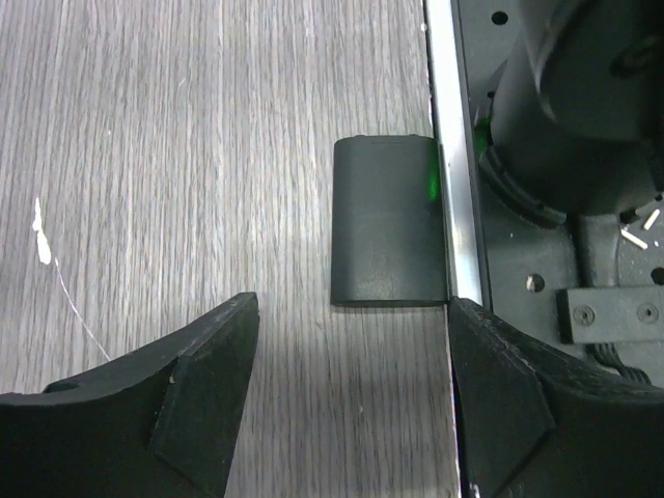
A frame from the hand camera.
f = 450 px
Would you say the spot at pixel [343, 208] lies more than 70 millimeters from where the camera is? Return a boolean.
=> True
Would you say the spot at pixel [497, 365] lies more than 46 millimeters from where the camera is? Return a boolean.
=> True
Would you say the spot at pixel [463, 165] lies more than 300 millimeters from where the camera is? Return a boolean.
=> False
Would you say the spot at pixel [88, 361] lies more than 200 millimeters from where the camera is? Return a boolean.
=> False
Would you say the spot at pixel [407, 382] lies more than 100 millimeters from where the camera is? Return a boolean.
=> True
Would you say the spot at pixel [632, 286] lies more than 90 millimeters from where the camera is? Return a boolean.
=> True
